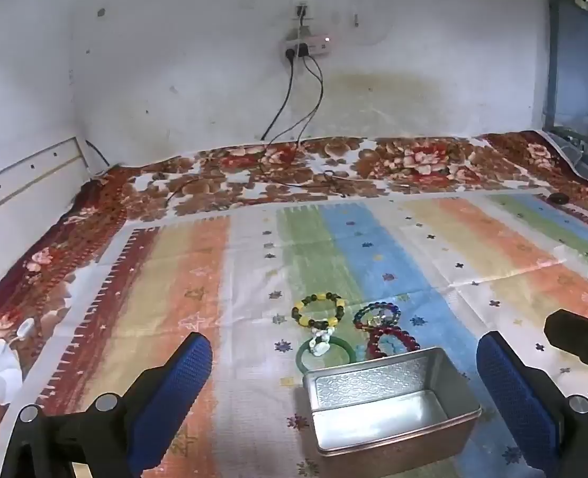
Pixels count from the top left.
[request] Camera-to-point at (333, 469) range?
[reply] Roughly 0.211 meters.
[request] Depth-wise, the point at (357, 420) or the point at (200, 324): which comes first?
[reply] It's the point at (357, 420).
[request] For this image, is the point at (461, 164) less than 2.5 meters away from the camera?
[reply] yes
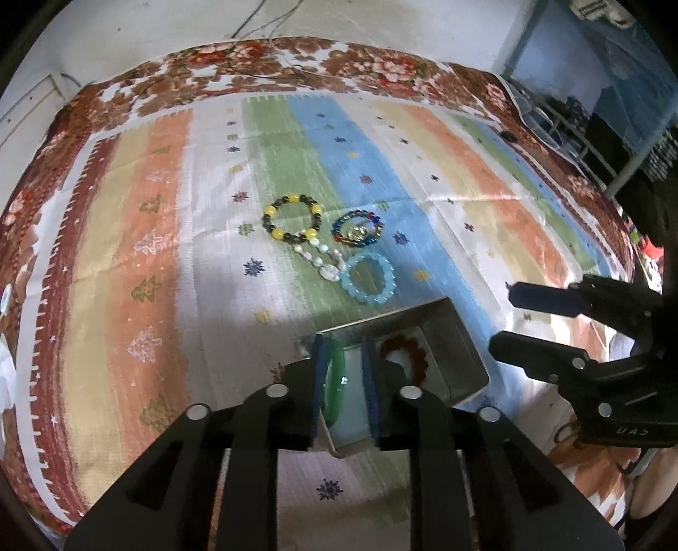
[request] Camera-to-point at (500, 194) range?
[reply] Roughly 0.468 meters.
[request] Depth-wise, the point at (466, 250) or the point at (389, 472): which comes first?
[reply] It's the point at (389, 472).
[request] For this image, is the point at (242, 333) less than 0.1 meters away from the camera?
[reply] no
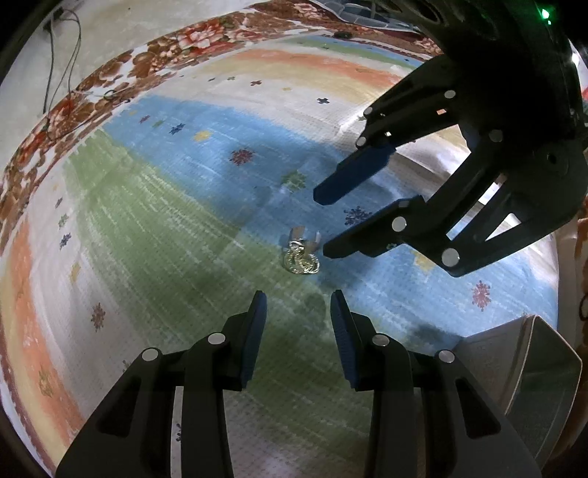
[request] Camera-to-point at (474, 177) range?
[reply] Roughly 0.063 meters.
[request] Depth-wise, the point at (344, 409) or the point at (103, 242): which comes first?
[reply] It's the point at (344, 409).
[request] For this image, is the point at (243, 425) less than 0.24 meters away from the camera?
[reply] yes
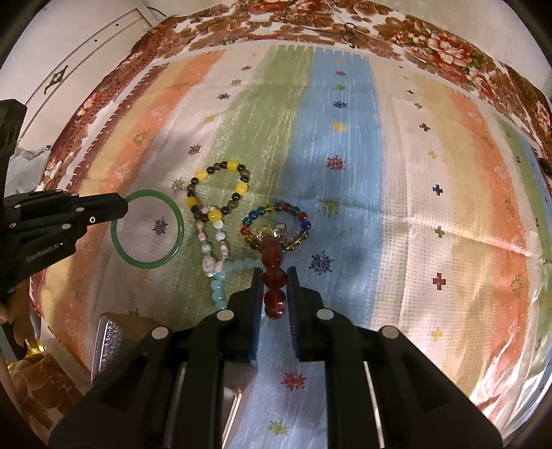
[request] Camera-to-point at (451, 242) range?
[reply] Roughly 0.187 meters.
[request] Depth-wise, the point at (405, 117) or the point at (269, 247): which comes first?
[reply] It's the point at (269, 247).
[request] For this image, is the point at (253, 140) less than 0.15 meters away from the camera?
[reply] no
